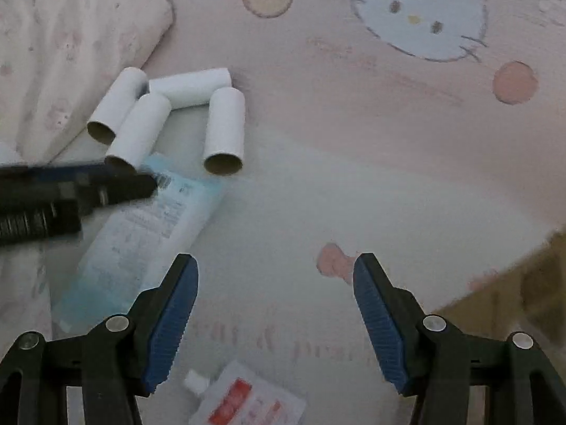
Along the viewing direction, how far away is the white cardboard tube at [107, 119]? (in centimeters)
32.9 cm.
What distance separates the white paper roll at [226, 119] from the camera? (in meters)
0.349 m.
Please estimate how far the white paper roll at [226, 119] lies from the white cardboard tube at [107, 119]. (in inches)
5.4 in.
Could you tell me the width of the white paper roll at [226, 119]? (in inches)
1.6 in.
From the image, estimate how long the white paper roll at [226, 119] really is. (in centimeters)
10.4 cm.
